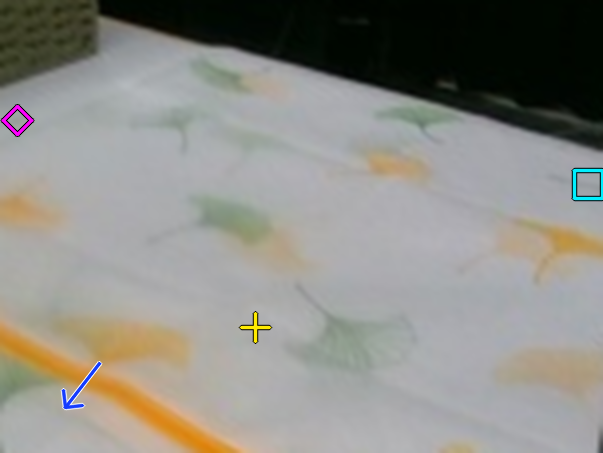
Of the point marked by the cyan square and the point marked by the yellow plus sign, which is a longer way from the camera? the point marked by the cyan square
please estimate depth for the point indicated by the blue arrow about 0.291 m
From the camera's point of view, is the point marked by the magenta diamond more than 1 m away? no
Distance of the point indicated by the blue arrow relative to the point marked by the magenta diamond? about 0.264 m
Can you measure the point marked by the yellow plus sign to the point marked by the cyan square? about 0.239 m
